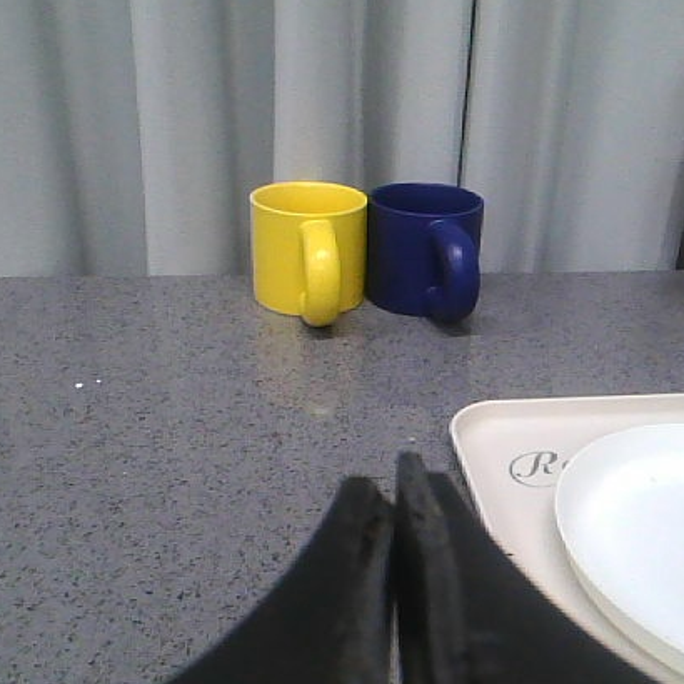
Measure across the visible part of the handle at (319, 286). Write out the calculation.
True size ~ 7.5 cm
Endpoints: (319, 326), (321, 221)
Size in pixels = sqrt((321 - 319)**2 + (326 - 221)**2) = 105 px
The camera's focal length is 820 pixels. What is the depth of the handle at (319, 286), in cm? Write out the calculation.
Depth = focal length * true size / size in pixels = 820 * 7.5 / 105 = 58.6 cm
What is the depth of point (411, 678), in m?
0.101
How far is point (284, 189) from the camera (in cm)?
65.0
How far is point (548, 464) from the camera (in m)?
0.452
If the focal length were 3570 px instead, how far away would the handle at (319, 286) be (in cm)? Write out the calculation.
Depth = focal length * true size / size in pixels = 3570 * 7.5 / 105 = 255.0 cm
